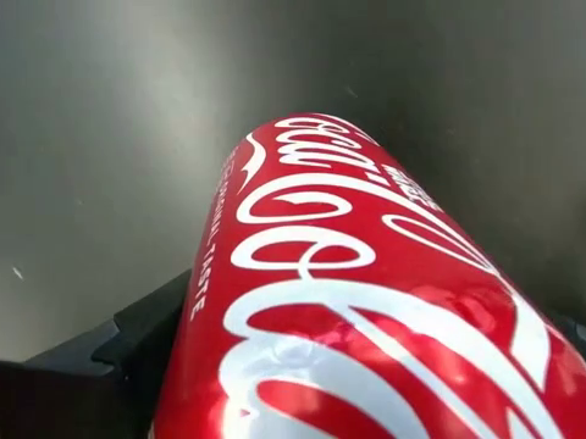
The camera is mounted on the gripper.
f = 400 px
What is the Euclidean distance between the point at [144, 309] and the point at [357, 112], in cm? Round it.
11 cm.

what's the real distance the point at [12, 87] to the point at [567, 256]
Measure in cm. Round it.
24 cm.

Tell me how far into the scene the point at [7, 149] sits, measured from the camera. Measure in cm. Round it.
17 cm.

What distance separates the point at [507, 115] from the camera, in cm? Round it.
15 cm.

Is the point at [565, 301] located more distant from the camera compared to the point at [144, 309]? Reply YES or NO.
YES.

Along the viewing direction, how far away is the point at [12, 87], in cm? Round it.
16 cm.

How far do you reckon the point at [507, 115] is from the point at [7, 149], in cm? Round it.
20 cm.

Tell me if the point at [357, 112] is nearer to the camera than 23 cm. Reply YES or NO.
YES.

